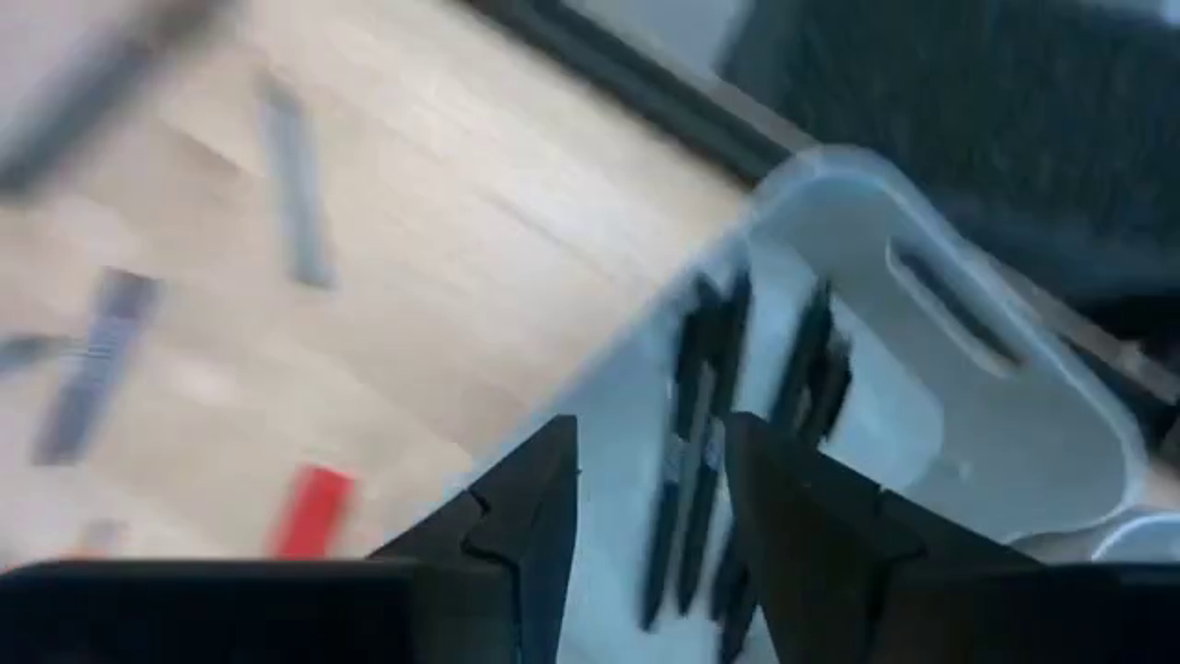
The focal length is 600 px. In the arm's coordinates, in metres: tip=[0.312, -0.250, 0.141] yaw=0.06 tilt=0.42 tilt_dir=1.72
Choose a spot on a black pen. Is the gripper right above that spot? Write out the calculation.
Black pen: at (734, 312)
Going straight down, the gripper lands at: (630, 401)
Offset right in the picture ≈ 0.043 m
Offset up in the picture ≈ 0.037 m
Picture right, in the arm's axes = (cos(yaw), sin(yaw)) = (cos(0.06), sin(0.06)) = (0.998, 0.060)
Picture up, in the arm's axes = (-sin(yaw), cos(yaw)) = (-0.060, 0.998)
Move = offset right × picture right + offset up × picture up = 0.043 × (0.998, 0.060) + 0.037 × (-0.060, 0.998) = (0.041, 0.040) m
New position = tip + move = (0.312, -0.250) + (0.041, 0.040) = (0.353, -0.210) m
Length of the move = √(0.041² + 0.040²) = 0.057 m
Lined up (within 0.02 m)? 0.057 ≥ 0.02, so no
